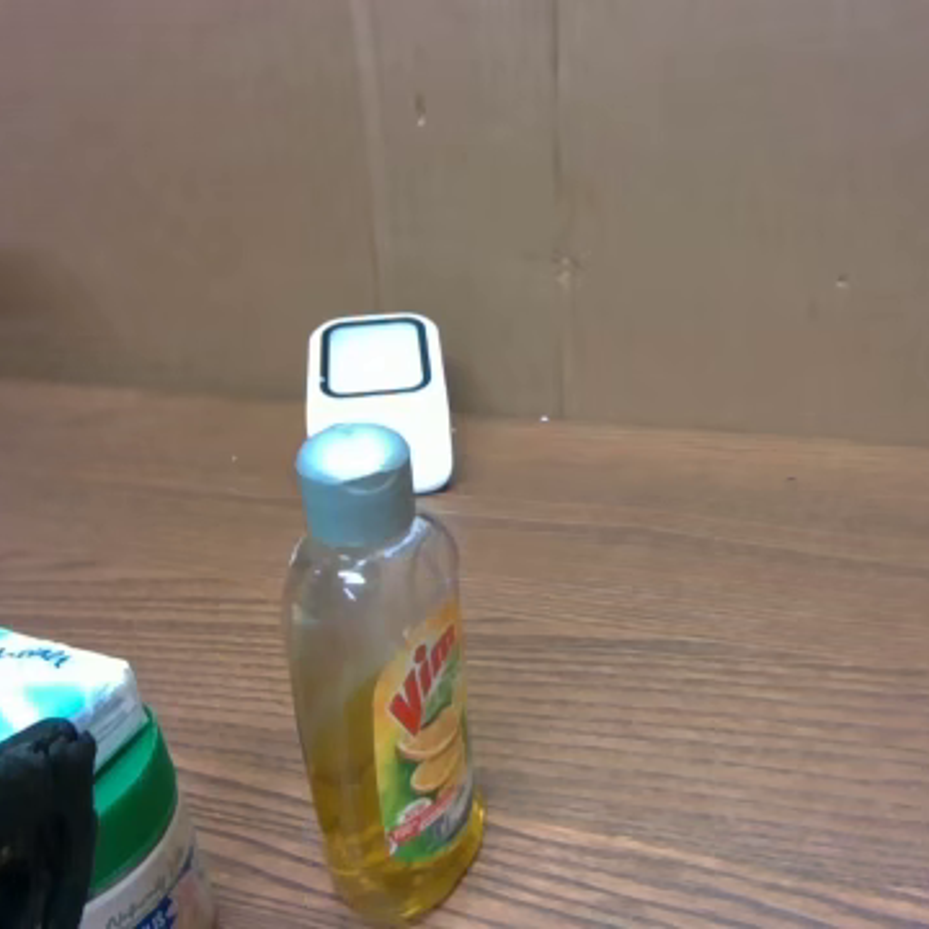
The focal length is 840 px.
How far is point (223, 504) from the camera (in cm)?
54.7
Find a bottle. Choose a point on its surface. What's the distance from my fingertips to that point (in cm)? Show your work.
Where the fingertips would meet: at (540, 768), depth ≈ 9.5 cm
Bottle: at (375, 633), depth ≈ 23.4 cm
Forward = object depth - fingertip depth = 23.4 - 9.5 = 13.9 cm
Right of the fingertips ≈ -4.6 cm
Down from the fingertips ≈ 1.3 cm
Straight-line distance = sqrt(forward^2 + right^2 + down^2) = sqrt(13.9^2 + (-4.6)^2 + 1.3^2) = 14.7 cm
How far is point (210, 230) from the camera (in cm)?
67.2
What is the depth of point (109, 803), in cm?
20.0
